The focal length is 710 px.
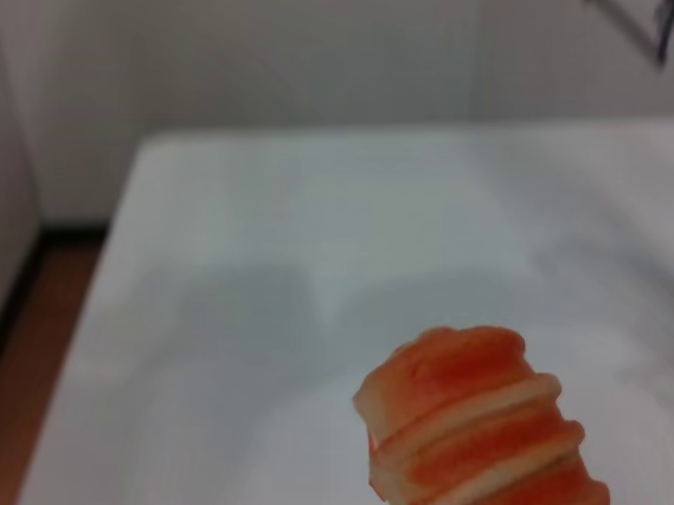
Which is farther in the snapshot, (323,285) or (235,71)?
(235,71)

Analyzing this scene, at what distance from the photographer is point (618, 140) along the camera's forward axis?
0.671m

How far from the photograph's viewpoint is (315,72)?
1.042 meters

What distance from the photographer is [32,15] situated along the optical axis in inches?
39.42

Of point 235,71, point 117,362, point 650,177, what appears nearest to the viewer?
point 117,362

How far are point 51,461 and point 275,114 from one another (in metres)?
0.791

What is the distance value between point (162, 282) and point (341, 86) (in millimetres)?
642

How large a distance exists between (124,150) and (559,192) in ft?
2.438

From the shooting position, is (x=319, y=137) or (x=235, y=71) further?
(x=235, y=71)

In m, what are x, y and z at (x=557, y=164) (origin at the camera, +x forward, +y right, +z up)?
(0.625, 0.193, 0.077)

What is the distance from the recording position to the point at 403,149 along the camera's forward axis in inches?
26.16

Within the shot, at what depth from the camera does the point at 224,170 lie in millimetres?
634

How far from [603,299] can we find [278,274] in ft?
0.699

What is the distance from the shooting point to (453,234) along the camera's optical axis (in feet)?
1.741

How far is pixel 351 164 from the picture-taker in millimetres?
636

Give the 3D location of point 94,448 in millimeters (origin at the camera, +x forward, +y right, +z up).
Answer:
(359, -119, -97)

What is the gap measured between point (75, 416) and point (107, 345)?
5.8cm

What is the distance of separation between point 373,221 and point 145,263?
0.562 ft

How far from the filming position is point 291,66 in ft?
3.402

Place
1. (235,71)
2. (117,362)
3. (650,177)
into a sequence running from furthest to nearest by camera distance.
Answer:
(235,71) > (650,177) > (117,362)

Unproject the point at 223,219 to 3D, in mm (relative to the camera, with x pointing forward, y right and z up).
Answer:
(558, -88, 26)

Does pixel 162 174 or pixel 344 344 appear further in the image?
pixel 162 174

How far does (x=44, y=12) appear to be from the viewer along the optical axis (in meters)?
0.999
